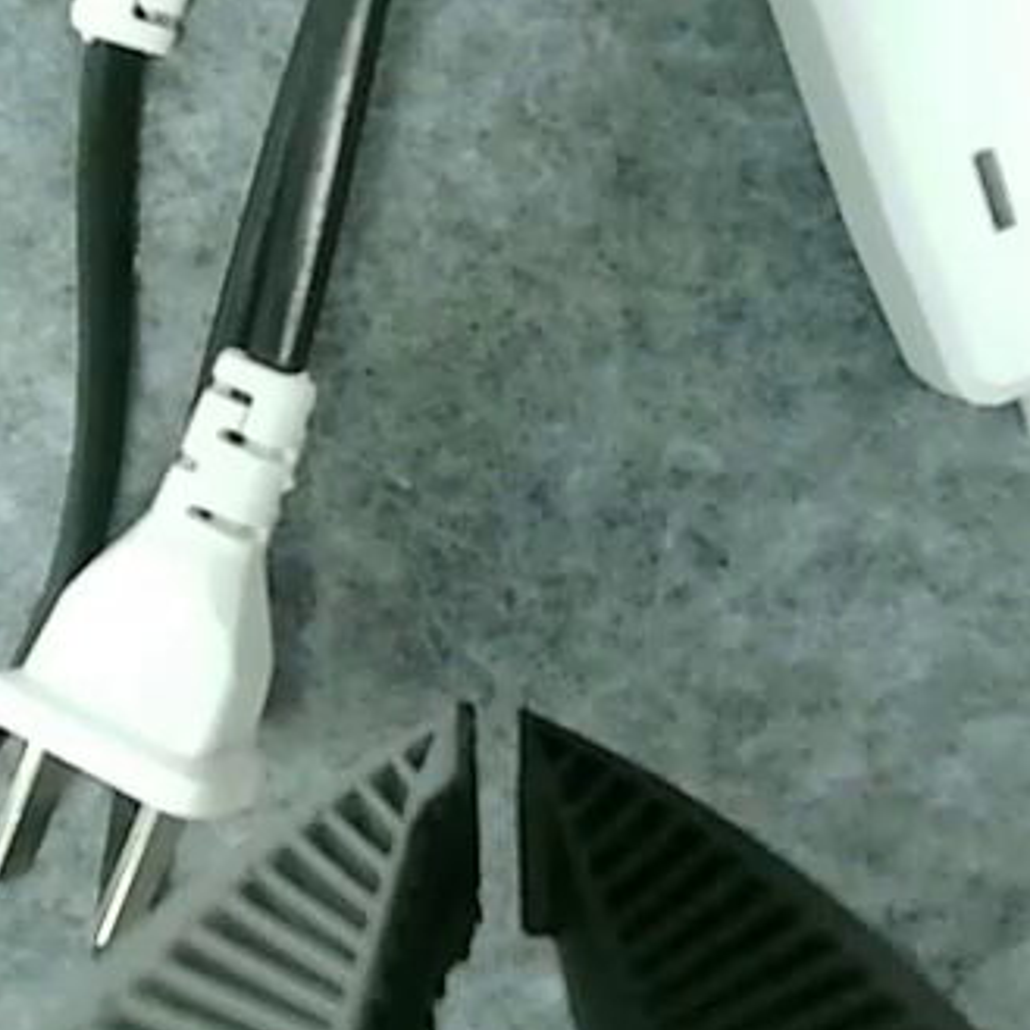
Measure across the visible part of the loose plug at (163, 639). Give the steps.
Physical size ≈ 1.7 cm
Edges: (78, 578), (262, 709)
Apparent size = √((262 − 78)² + (709 − 578)²) = 226 px
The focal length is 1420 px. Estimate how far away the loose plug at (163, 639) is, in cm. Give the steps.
Distance = focal length × physical size / apparent size = 1420 × 1.7 / 226 = 10.7 cm
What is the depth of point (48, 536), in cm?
11.8
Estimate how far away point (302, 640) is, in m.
0.119
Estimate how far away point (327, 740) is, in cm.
12.0
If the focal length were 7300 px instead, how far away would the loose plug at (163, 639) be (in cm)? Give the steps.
Distance = focal length × physical size / apparent size = 7300 × 1.7 / 226 = 54.9 cm
